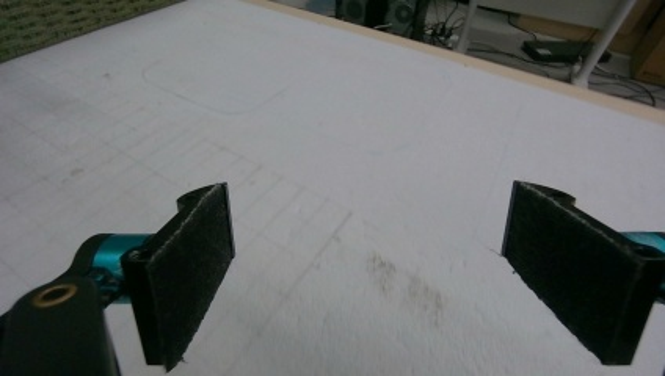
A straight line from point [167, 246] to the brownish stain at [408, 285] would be 15.3 centimeters long.
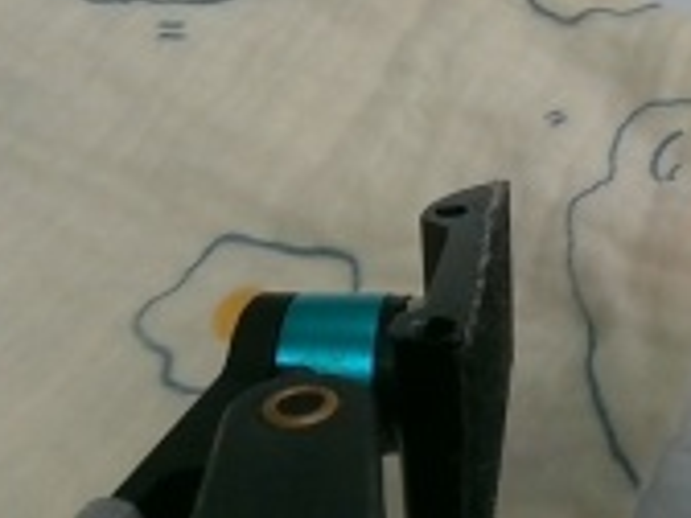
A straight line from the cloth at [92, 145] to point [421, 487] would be 10.0 centimeters long.
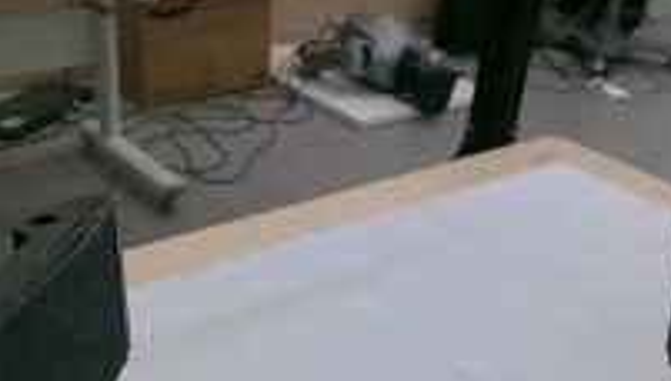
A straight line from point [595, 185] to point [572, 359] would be 28.4 centimeters long.
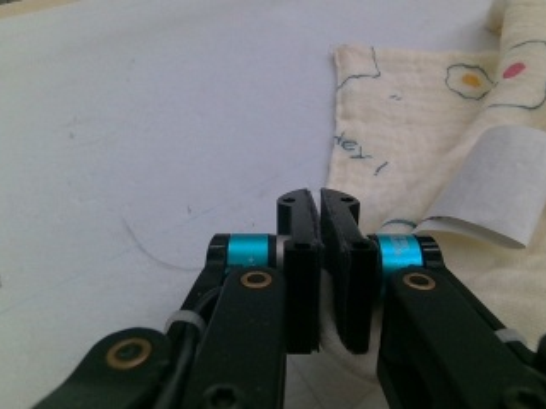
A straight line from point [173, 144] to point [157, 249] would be 5.5 centimeters long.
